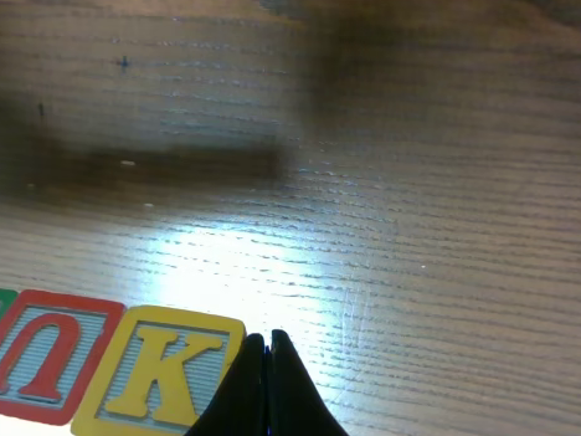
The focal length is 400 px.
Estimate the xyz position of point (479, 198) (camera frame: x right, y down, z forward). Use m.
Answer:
(0.065, -0.007, 0.145)

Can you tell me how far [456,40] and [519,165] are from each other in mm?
47

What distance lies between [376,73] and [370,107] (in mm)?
11

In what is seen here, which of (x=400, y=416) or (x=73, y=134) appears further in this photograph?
(x=400, y=416)

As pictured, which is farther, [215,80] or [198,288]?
[198,288]

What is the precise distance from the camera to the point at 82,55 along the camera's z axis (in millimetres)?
136

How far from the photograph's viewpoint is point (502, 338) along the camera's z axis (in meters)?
0.162

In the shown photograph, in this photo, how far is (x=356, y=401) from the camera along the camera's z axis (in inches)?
6.95

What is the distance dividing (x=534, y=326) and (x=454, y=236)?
4.8 centimetres

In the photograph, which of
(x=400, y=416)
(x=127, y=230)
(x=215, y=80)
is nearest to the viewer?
(x=215, y=80)

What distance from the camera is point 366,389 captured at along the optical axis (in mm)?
174

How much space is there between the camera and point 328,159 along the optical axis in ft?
0.470

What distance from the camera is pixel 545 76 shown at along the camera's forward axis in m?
0.131

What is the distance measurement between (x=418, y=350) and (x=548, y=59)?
0.112 m

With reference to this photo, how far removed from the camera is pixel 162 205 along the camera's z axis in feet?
0.500

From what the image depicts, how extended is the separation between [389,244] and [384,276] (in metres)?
0.013

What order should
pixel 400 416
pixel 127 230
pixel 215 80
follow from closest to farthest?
1. pixel 215 80
2. pixel 127 230
3. pixel 400 416

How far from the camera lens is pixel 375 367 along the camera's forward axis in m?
0.170

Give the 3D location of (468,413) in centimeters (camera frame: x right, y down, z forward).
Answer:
(7.4, 8.2, 17.4)

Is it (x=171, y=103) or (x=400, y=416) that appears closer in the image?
(x=171, y=103)

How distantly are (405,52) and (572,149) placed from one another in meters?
0.063

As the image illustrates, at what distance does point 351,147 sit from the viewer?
5.57 inches

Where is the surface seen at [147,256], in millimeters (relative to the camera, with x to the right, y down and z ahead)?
(-59, 16, 160)
